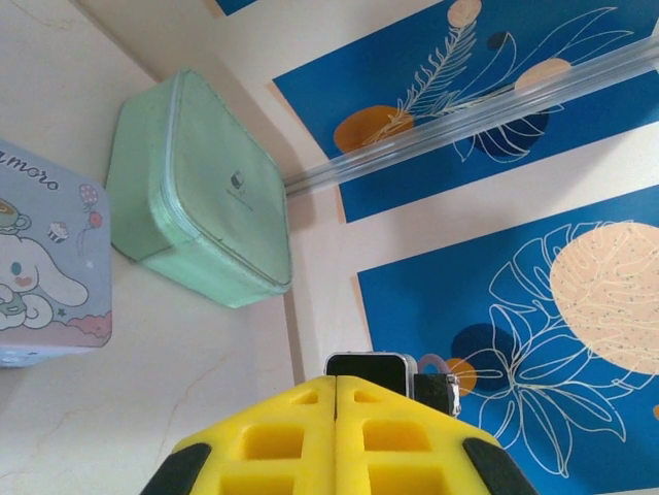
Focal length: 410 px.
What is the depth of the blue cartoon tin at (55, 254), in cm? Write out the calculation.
Physical span ≈ 12.9 cm
Endpoints: (55, 165), (55, 356)
Span in the image = 356 − 165 = 191 px
Distance from the camera = focal length × physical span / span in the image = 410 × 12.9 / 191 = 27.7 cm
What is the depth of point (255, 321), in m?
0.628
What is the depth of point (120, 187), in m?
0.402
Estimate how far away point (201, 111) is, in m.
0.475
